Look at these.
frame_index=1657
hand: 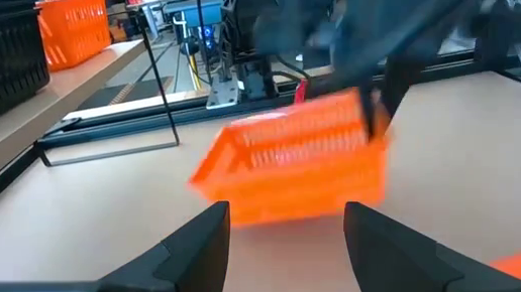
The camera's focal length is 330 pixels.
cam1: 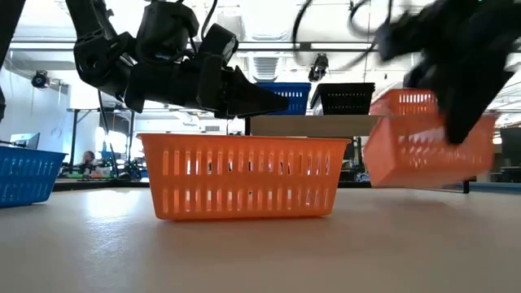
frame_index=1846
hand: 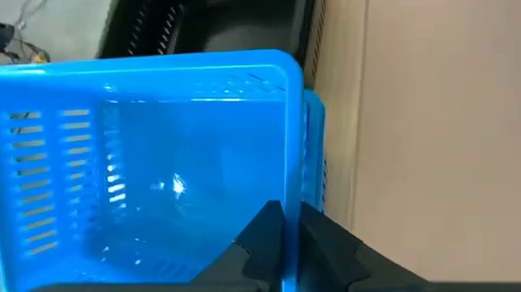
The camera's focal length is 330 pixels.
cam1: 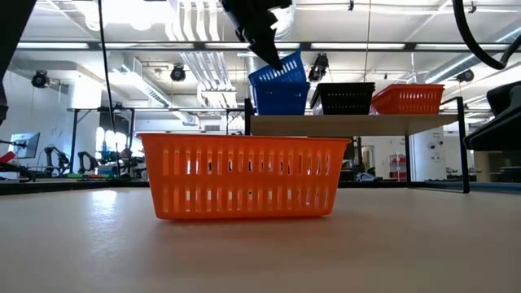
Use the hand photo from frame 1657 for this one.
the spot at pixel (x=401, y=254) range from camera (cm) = 7.0
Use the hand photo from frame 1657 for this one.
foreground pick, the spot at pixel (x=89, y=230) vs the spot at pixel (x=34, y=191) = spot at pixel (x=89, y=230)
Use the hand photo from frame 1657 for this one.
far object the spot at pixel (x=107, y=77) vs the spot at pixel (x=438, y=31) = spot at pixel (x=107, y=77)
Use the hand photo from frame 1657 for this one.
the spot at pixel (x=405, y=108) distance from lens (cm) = 44.0
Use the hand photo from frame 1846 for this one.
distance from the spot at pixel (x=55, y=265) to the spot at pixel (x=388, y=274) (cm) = 19.9
